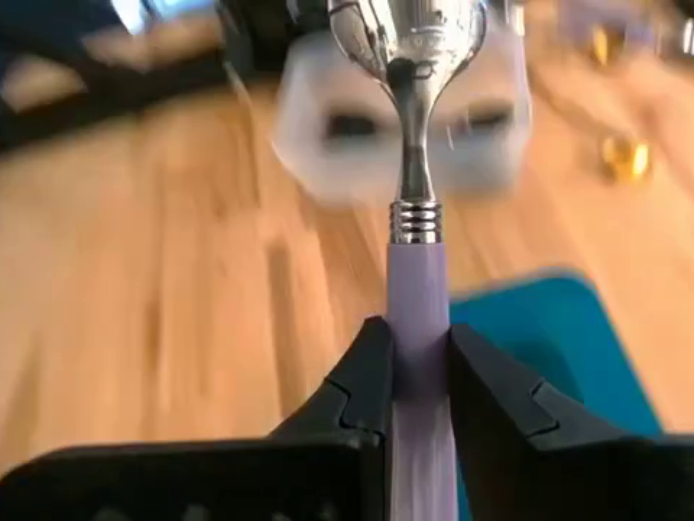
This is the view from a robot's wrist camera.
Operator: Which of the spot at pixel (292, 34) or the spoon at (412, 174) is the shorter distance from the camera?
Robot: spoon at (412, 174)
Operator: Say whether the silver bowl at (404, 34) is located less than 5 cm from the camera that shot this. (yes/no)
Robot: No.
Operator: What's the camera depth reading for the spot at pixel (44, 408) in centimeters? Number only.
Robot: 35.8
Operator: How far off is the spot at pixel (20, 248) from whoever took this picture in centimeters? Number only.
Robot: 45.9
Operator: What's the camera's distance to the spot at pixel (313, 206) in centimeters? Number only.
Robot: 39.4
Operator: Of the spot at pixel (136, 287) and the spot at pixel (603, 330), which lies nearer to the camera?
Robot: spot at pixel (603, 330)
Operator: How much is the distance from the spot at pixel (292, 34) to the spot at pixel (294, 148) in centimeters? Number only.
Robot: 20.0
